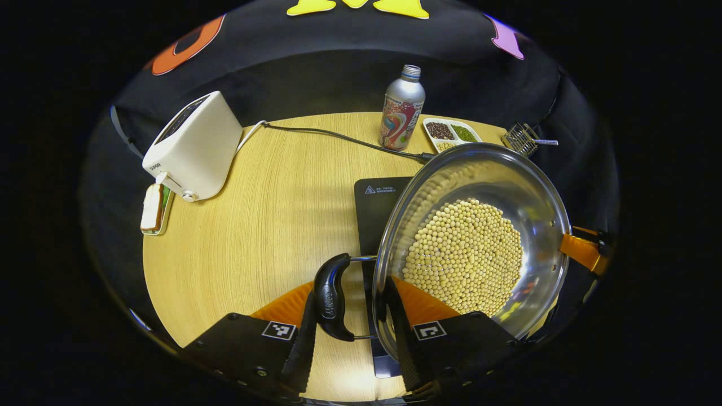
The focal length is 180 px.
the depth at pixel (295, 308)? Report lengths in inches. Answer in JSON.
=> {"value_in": 3.7}
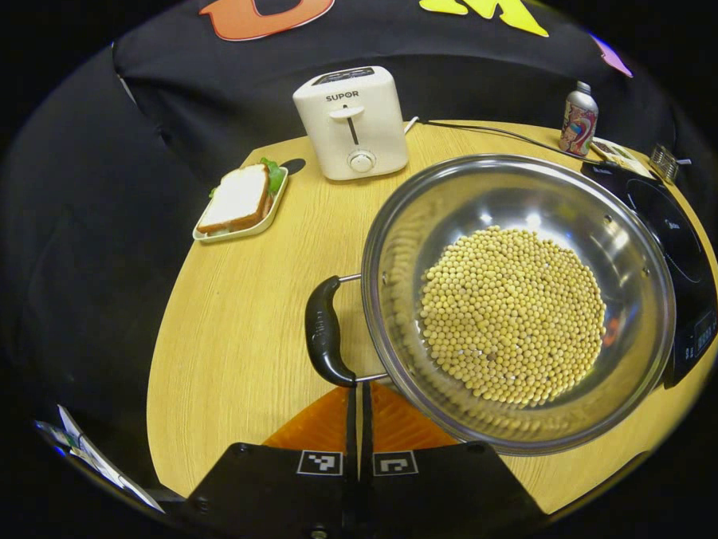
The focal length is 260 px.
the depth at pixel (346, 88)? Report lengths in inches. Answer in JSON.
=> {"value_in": 8.0}
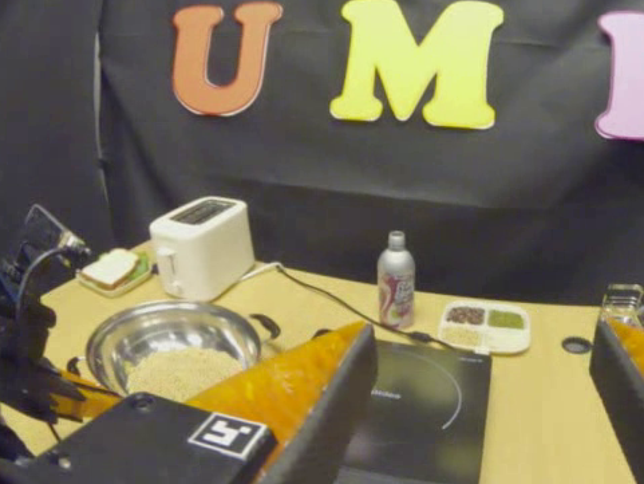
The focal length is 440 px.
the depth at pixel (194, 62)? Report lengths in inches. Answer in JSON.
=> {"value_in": 40.5}
